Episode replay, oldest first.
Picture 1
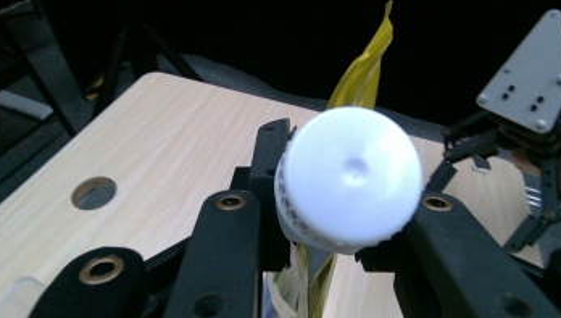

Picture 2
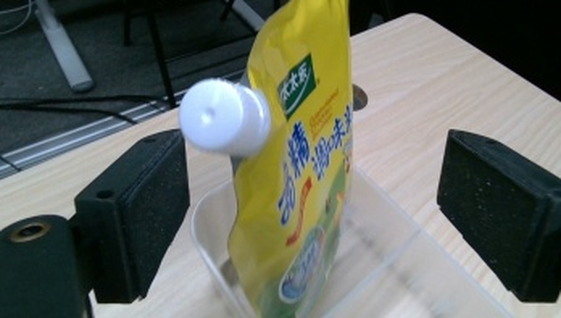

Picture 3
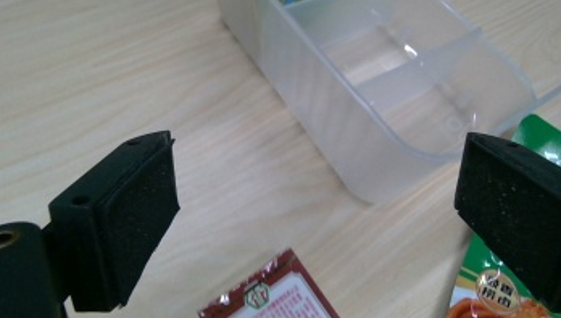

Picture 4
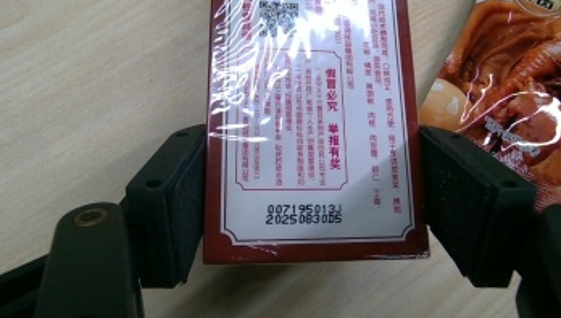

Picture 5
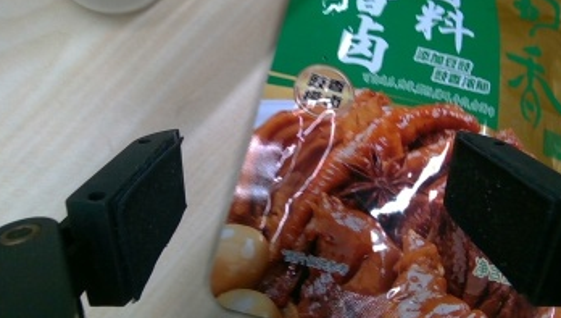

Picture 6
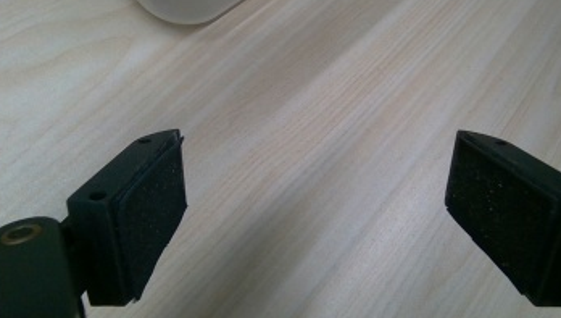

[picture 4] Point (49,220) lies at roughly 10.8 centimeters from the camera.
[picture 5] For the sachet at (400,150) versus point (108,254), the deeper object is the sachet at (400,150).
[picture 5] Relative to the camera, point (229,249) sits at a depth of 13.0 centimeters.
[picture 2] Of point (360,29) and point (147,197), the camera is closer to point (147,197).
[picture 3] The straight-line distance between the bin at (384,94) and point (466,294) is 13.9 centimeters.
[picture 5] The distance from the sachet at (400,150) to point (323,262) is 5.5 centimeters.
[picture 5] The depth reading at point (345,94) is 14.9 centimeters.
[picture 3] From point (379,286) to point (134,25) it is 27.2 centimeters.
